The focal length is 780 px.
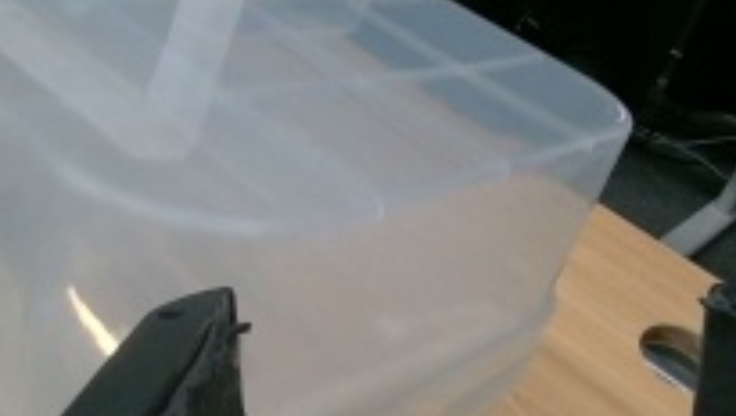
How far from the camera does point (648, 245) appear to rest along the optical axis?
49.2 cm

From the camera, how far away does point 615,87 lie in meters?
1.982

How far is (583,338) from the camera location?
1.364ft

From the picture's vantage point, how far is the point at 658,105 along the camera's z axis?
1.985m

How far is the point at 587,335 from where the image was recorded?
0.418 metres

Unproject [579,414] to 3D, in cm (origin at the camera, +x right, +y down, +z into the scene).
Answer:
(10.5, 10.2, 37.3)

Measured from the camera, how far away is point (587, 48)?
2049mm

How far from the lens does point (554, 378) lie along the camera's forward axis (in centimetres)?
39.0

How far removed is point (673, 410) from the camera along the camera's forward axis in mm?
386

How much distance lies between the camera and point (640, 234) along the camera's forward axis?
1.639ft
